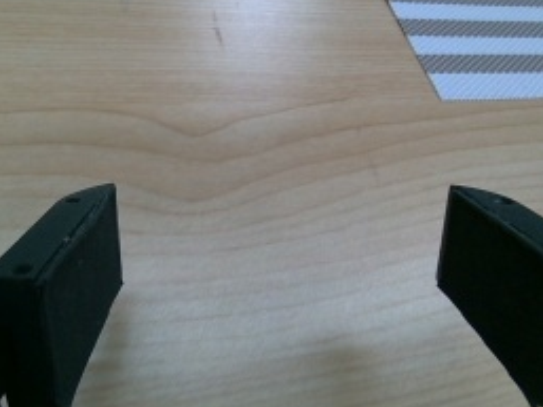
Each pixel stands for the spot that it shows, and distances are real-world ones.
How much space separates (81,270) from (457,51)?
0.182m

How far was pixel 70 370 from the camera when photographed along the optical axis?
71 mm

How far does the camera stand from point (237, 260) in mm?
128

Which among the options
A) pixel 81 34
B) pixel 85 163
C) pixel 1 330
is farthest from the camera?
pixel 81 34

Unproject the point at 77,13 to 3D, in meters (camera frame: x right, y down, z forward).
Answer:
(-0.074, -0.072, 0.166)

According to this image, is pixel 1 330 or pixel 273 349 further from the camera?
pixel 273 349

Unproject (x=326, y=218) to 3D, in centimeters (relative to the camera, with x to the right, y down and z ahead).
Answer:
(1.6, 0.4, 14.1)

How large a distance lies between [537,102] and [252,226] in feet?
0.441

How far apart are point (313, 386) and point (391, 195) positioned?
0.066 metres

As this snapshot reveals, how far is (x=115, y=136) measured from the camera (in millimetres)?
141

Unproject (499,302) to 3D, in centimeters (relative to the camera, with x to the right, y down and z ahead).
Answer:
(4.0, 1.7, 8.4)

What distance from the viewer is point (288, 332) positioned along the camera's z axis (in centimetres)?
12.0

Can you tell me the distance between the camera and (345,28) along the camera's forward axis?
19.2cm

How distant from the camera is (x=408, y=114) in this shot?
0.172m

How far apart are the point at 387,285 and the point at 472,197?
0.048 metres

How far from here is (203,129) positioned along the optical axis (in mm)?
149

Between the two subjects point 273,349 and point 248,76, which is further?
point 248,76

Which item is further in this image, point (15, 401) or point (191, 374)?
point (191, 374)

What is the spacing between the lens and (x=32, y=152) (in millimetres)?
132

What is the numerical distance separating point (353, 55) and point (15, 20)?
129 mm

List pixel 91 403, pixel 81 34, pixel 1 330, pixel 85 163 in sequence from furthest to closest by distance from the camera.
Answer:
pixel 81 34, pixel 85 163, pixel 91 403, pixel 1 330

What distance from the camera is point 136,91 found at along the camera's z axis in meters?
0.152
